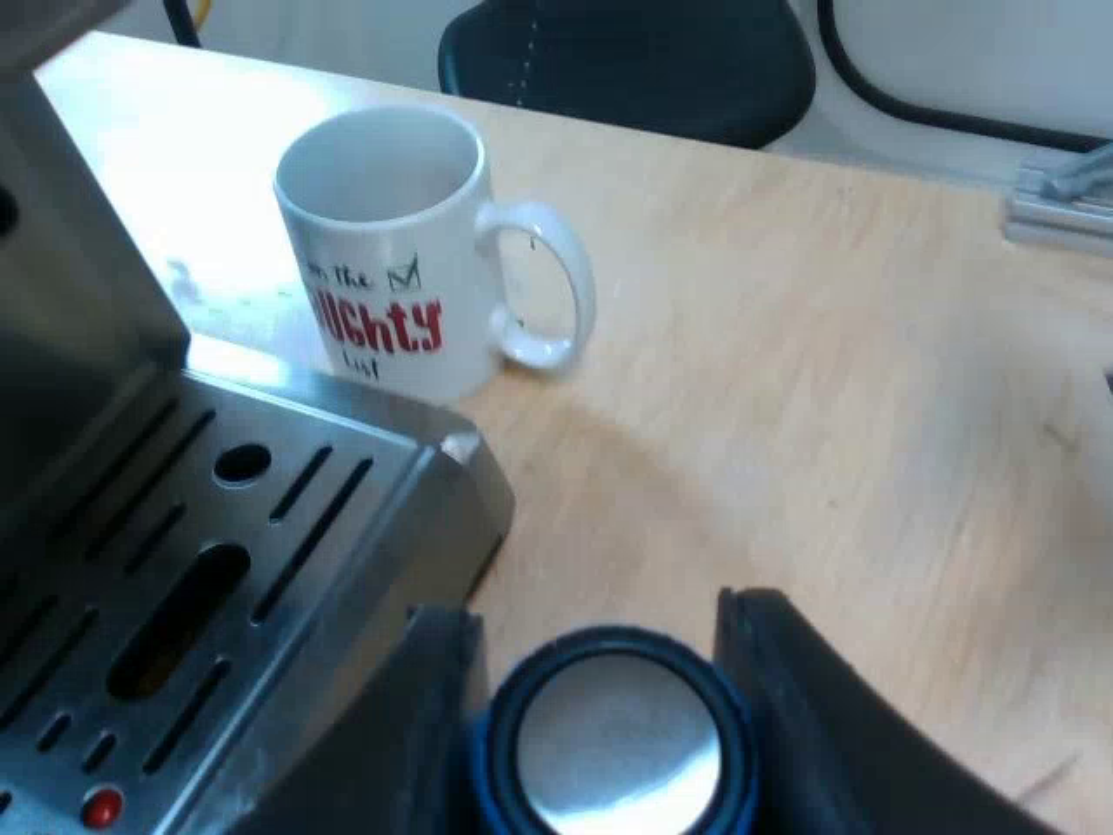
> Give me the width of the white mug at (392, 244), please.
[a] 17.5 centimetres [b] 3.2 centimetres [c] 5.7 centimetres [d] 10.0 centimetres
[d]
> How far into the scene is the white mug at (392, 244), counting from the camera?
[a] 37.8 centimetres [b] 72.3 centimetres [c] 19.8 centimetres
[a]
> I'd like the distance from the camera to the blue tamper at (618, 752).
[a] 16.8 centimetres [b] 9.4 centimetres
[b]
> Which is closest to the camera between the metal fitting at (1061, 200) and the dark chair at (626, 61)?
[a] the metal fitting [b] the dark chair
[a]
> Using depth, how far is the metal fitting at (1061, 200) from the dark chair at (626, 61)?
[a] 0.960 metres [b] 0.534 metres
[b]
